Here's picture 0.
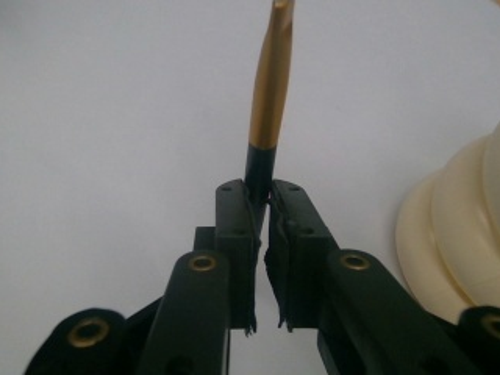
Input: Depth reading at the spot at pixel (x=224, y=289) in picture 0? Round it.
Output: Its depth is about 6 centimetres.
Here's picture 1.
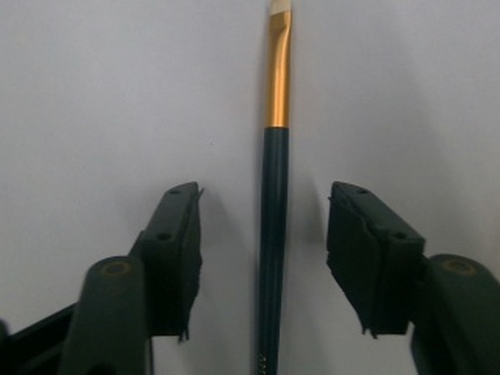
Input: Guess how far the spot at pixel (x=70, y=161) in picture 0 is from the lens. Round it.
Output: Somewhere near 19 centimetres.
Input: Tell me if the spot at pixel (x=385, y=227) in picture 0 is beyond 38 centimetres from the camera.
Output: no
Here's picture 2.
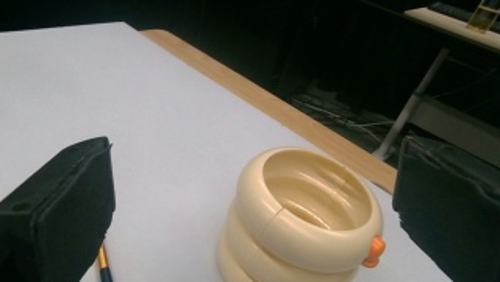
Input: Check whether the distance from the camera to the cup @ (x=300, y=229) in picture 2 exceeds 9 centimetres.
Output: yes
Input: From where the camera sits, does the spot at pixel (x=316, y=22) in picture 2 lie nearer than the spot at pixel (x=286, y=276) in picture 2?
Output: no
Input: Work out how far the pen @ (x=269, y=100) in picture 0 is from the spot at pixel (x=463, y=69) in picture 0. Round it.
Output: Best guess: 26 centimetres.
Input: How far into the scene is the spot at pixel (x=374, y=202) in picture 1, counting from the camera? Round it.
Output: It's roughly 8 centimetres from the lens.
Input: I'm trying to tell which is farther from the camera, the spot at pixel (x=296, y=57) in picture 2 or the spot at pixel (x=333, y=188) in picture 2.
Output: The spot at pixel (x=296, y=57) in picture 2 is farther.
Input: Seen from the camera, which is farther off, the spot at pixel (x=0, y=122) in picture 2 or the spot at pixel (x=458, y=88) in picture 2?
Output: Probably the spot at pixel (x=458, y=88) in picture 2.
